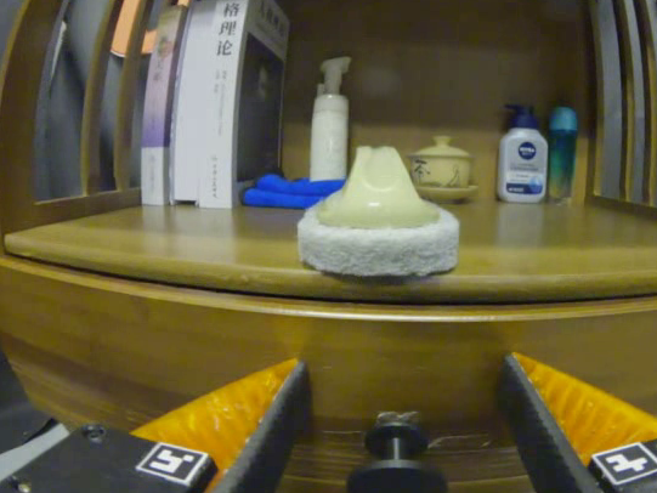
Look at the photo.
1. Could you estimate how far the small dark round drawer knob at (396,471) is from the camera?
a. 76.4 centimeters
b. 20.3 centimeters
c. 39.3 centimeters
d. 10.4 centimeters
d
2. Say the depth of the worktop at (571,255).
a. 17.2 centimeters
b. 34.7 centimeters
a
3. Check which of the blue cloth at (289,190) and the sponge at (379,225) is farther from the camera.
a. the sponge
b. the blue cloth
b
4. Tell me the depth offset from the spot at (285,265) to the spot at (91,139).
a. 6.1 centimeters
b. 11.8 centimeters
b
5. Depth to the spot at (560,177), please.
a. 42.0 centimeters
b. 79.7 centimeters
a
